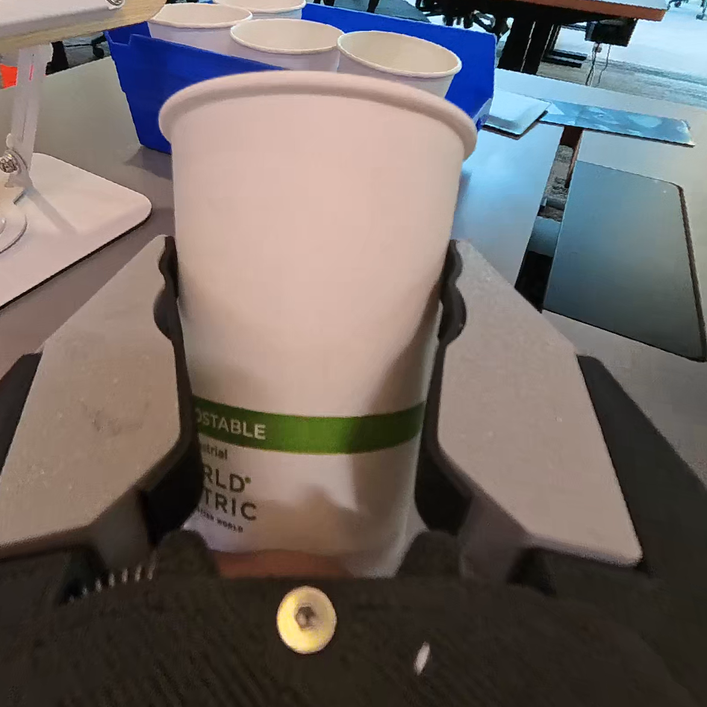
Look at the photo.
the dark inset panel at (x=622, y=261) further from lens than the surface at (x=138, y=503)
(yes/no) yes
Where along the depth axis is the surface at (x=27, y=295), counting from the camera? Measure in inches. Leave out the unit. 11.0
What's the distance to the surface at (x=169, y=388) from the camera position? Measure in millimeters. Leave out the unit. 81
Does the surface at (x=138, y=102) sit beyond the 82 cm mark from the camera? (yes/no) no
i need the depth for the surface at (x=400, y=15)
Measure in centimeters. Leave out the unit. 200.8
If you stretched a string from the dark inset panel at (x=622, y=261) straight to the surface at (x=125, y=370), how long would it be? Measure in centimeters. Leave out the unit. 38.4
